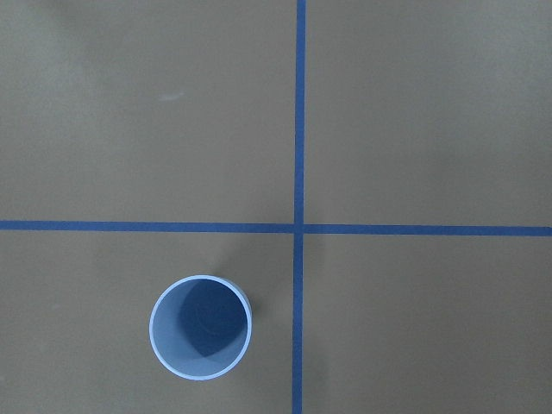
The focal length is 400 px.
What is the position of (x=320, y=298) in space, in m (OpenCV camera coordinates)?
(0.046, 0.093, 0.417)

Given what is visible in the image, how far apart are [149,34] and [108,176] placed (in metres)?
0.17

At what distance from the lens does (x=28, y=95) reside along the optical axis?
0.45 meters

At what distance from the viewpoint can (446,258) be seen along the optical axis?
16.57 inches

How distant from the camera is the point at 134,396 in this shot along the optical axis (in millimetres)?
408

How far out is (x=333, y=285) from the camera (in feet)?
1.37

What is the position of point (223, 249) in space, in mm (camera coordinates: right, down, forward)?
(-56, 43, 424)

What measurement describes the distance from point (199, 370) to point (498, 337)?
0.996 feet

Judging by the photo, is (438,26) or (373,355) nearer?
(373,355)

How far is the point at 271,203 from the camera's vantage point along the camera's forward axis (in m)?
0.43

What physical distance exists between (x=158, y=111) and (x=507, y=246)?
40.1 centimetres

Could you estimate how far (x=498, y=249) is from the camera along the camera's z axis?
421mm

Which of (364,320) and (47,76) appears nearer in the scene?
(364,320)

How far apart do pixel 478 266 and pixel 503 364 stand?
0.10m

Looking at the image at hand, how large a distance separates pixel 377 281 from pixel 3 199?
1.342 ft

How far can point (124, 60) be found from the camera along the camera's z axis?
1.473 ft

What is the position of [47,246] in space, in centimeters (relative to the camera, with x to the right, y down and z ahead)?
(-24.3, 3.9, 42.6)

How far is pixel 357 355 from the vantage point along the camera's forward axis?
411 mm

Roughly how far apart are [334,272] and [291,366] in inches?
4.13

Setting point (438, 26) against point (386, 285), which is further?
point (438, 26)

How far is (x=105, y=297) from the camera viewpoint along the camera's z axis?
0.42m
